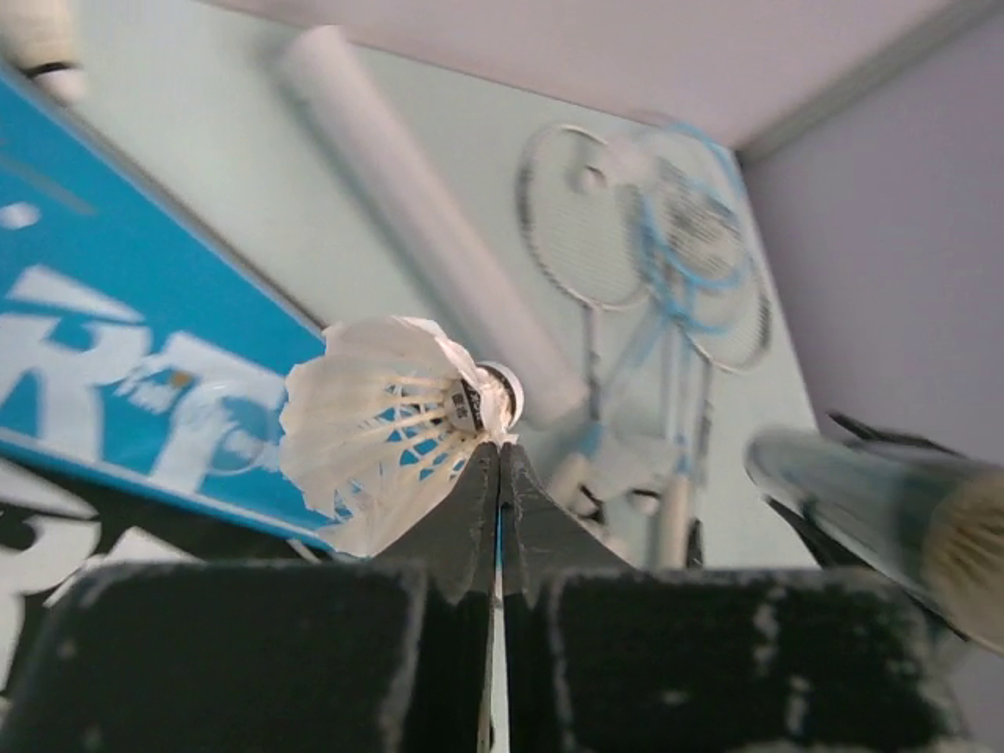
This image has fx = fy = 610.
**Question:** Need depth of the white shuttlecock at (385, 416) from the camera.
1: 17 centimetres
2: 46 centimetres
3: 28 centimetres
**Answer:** 1: 17 centimetres

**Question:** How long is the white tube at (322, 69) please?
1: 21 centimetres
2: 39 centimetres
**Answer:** 2: 39 centimetres

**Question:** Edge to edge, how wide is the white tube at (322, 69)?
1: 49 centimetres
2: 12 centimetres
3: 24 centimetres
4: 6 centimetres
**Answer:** 4: 6 centimetres

